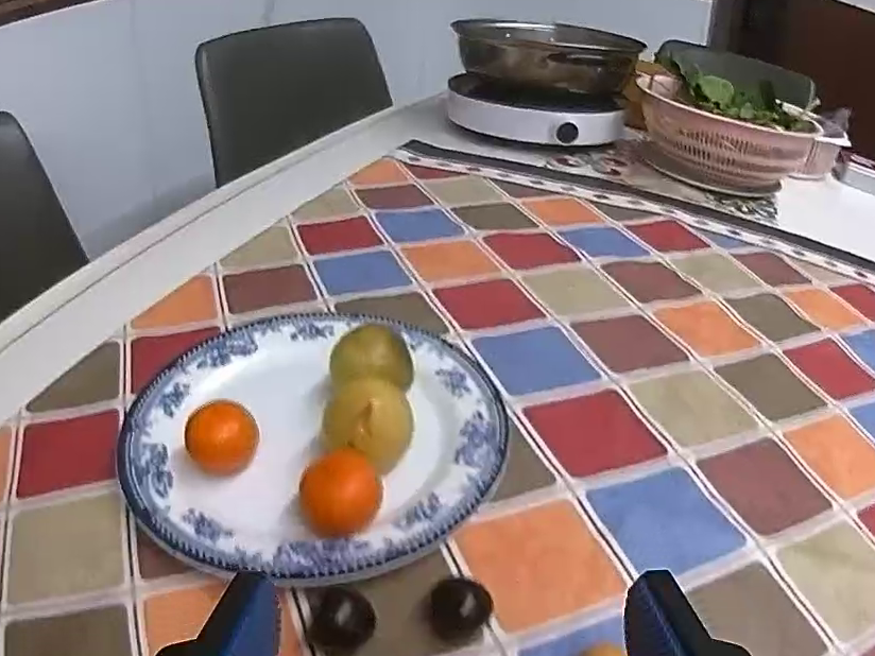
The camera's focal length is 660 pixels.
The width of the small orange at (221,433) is 0.039 meters.
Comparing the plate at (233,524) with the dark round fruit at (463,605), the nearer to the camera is the dark round fruit.
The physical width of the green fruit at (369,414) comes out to 0.045 meters.
